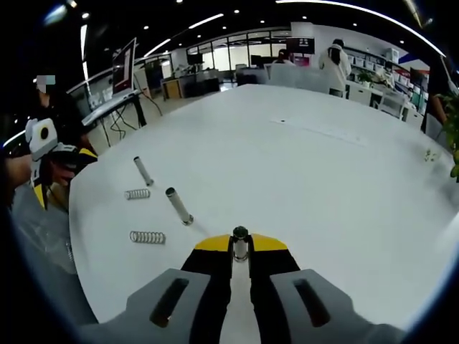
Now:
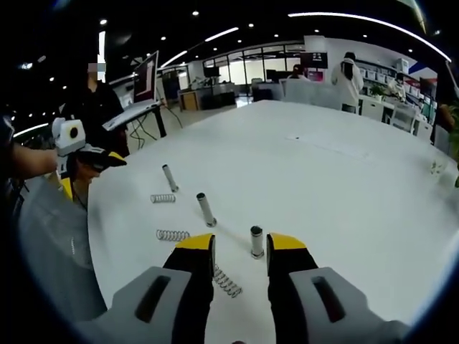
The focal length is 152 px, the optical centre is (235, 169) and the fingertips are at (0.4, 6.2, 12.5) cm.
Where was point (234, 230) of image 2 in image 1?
[212, 227]
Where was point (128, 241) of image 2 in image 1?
[106, 245]
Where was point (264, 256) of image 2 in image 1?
[247, 258]
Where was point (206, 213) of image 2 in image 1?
[180, 210]
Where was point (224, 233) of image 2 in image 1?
[201, 231]
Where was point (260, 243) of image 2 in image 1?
[244, 246]
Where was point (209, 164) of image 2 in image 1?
[186, 153]
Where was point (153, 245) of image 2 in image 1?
[129, 248]
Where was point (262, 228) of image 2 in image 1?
[247, 229]
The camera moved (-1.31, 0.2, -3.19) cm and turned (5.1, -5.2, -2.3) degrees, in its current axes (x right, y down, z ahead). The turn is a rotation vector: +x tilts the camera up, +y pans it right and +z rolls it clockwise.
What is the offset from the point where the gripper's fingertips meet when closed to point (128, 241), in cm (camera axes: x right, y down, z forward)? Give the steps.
Same point in image 1: (106, 245)
Lens distortion: too large to triangulate
Estimated depth ≈ 18.7 cm
Right of the camera ≈ -17.9 cm
Down from the camera ≈ 12.2 cm
From the fingertips = (right, down, depth) - fingertips = (-17.9, 12.2, 18.7) - (0.4, 6.2, 12.5) = (-18.3, 6.0, 6.2) cm
Between the fingers? no
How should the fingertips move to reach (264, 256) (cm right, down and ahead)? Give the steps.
Same point in image 1: (247, 258)
Lens distortion: large, but it has little effect on this depth
With the camera's turn undone = (247, 258) rotated by (-5.1, 5.2, 2.3) degrees = (258, 279)
Parallax in y = 279 - 256 = 23 px
Pixels from centre = 279 - 169 = 110 px
Depth = (focal length · move down - pixels from centre · move ahead) / parallax = (152 · 0.2 - 110 · (-3.19)) / 23 = (30.4 - (-350.9)) / 23 = 381.3 / 23 = 16.6 cm
Right of the camera ≈ 3.6 cm
Down from the camera ≈ 11.0 cm
From the fingertips = (right, down, depth) - fingertips = (3.6, 11.0, 16.6) - (0.4, 6.2, 12.5) = (3.2, 4.8, 4.1) cm
Between the fingers? no
